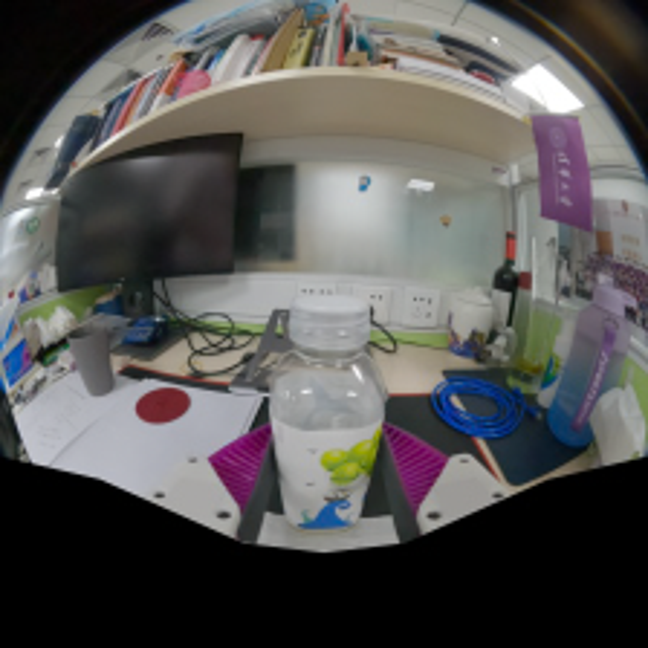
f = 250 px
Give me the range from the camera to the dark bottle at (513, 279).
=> Roughly 42.1 centimetres
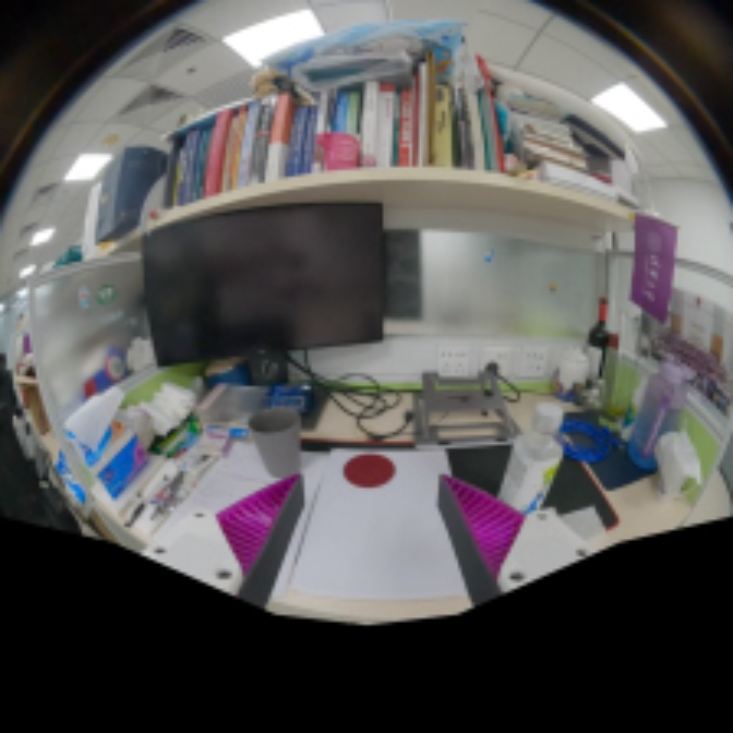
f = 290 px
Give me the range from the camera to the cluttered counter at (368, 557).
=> Roughly 29.5 centimetres
